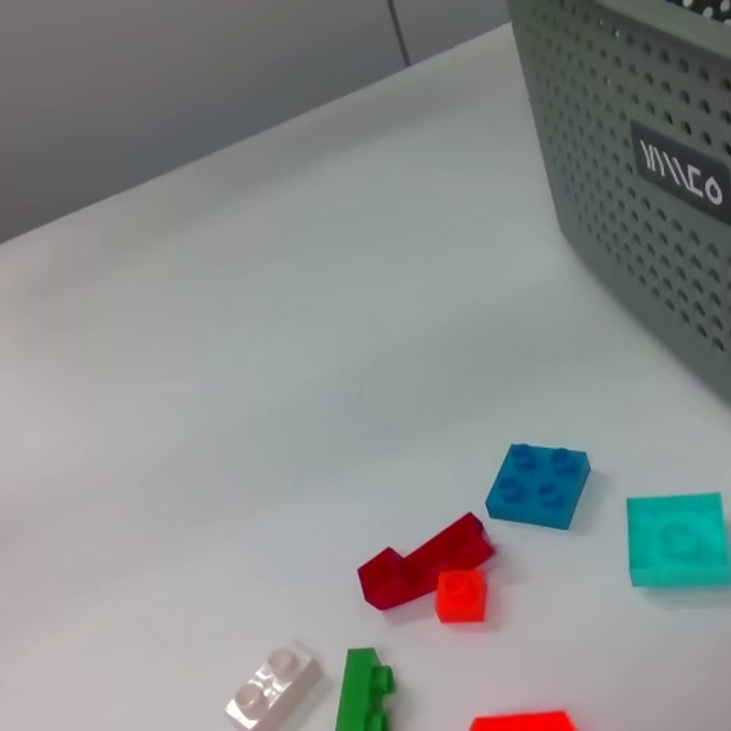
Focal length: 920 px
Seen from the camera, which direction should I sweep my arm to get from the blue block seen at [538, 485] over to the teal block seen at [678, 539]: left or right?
right

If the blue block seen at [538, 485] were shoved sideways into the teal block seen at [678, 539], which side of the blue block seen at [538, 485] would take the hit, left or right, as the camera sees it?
right

